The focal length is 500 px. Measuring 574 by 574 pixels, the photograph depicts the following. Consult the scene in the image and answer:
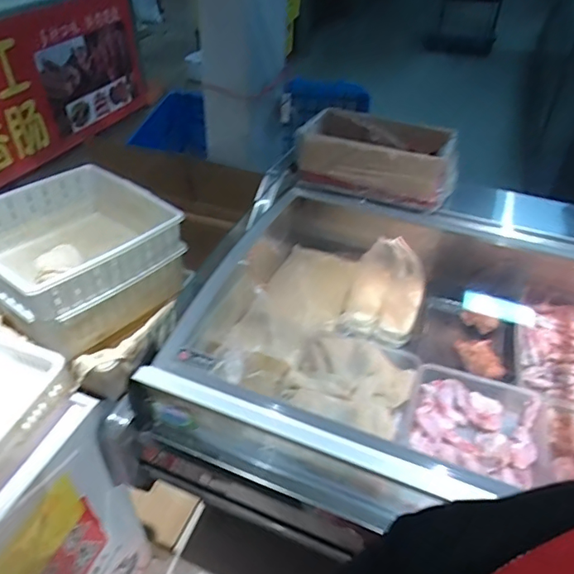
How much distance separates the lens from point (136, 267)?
134.5 centimetres

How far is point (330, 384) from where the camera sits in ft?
3.627

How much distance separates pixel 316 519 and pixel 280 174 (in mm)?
869

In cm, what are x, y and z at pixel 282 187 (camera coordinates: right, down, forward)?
(-1.3, -27.5, 137.9)

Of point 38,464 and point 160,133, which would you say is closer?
point 38,464

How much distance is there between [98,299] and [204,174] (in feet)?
2.121

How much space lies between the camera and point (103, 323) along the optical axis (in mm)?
1349

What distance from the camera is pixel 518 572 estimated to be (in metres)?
0.231

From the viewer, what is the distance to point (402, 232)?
4.225 feet

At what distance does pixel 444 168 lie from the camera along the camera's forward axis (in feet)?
3.854

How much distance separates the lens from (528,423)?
110.3cm

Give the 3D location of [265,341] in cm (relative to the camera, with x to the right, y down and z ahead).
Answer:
(-5.2, 13.3, 123.1)

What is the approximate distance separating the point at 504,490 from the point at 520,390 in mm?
399

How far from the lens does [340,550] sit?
90.1cm

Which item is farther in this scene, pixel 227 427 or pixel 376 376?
pixel 376 376

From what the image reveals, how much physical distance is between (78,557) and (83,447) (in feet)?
0.729

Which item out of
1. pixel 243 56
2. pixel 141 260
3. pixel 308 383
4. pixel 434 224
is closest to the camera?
pixel 308 383

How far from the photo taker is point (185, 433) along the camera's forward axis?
97.5 centimetres

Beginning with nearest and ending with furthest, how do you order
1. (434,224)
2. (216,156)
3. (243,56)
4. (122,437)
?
1. (122,437)
2. (434,224)
3. (243,56)
4. (216,156)

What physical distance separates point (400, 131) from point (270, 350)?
650mm

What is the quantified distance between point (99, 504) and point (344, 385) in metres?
0.619

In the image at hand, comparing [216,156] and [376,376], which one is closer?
[376,376]

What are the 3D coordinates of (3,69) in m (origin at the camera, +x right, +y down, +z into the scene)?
(-1.313, -1.006, 2.318)
